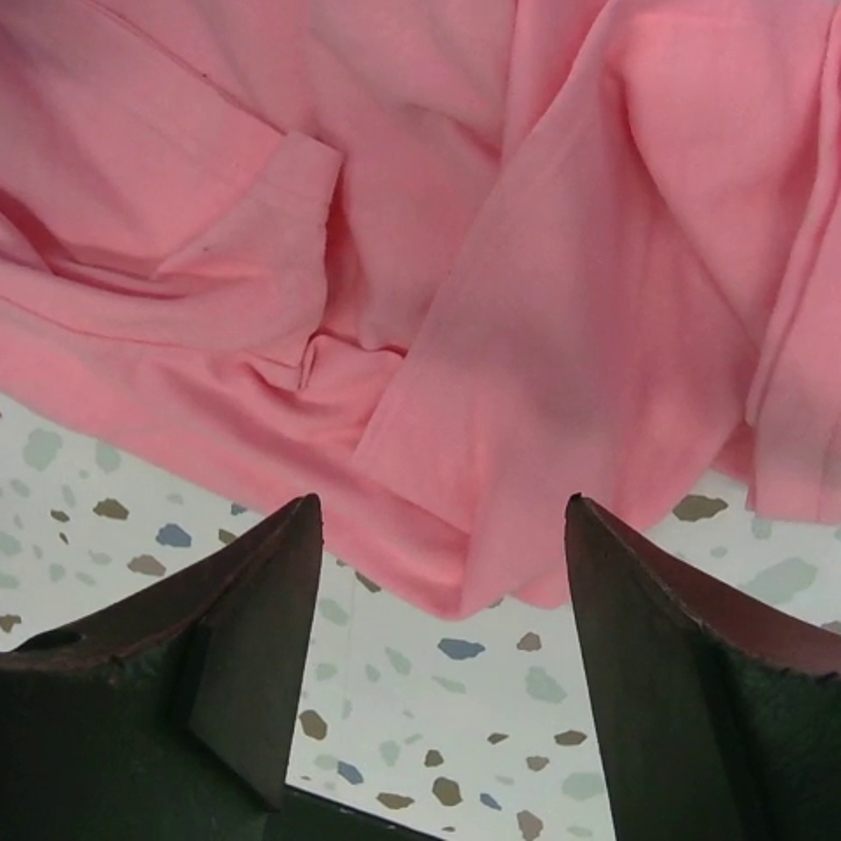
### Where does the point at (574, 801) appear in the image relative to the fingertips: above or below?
Below.

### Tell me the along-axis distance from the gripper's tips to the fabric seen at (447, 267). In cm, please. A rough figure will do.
9 cm forward.

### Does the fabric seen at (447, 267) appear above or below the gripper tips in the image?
Above.

